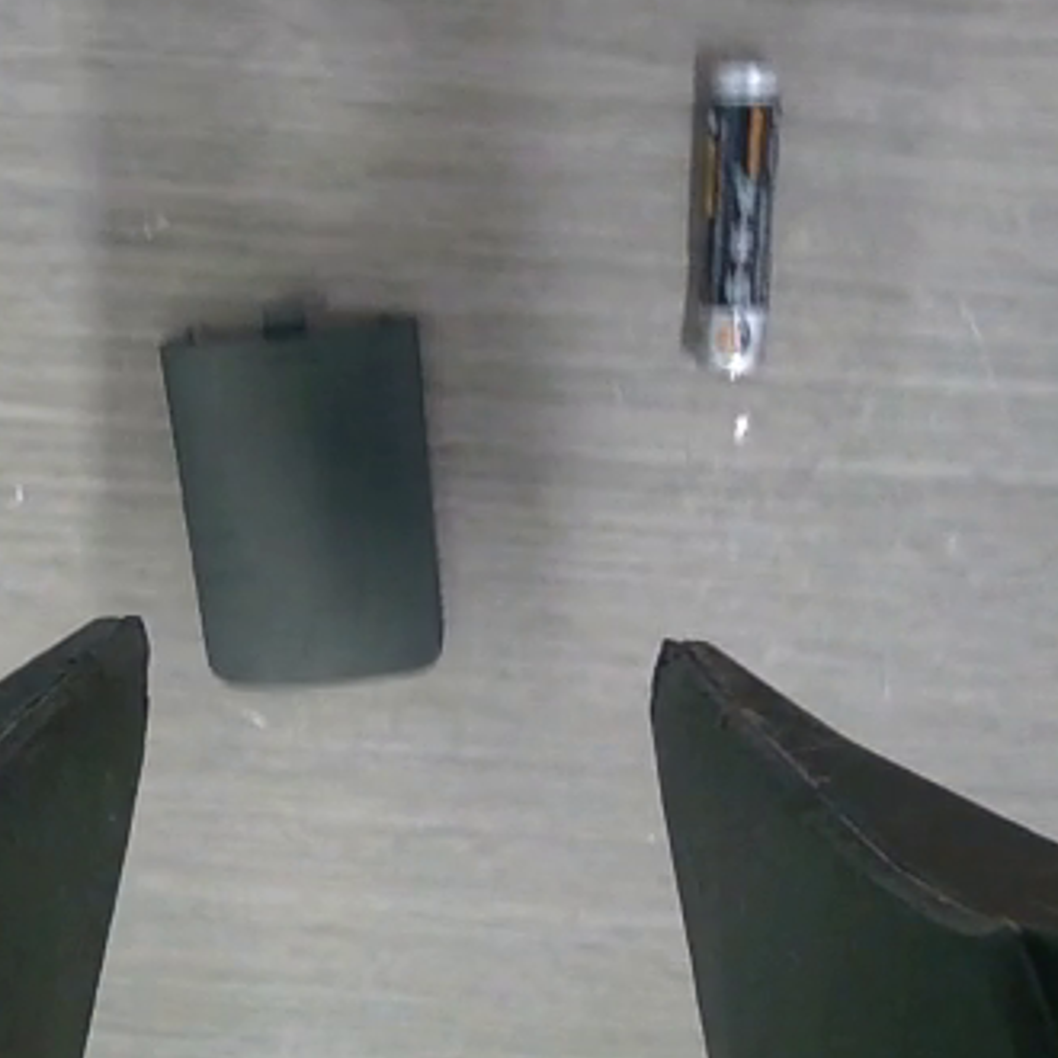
Query: Measure the small black cover seen at (296, 415) for me, longest side.
Options: 5.8 centimetres | 1.6 centimetres | 3.8 centimetres | 2.5 centimetres
Result: 5.8 centimetres
Query: Determine the distance from the black-and-silver battery seen at (738, 88) to the small black cover seen at (296, 415).
Options: 7.7 centimetres | 16.0 centimetres | 3.7 centimetres | 33.4 centimetres
Result: 7.7 centimetres
Query: What's the minimum gripper opening that fits around the small black cover seen at (296, 415)?
Options: 3.7 centimetres | 1.7 centimetres
Result: 3.7 centimetres
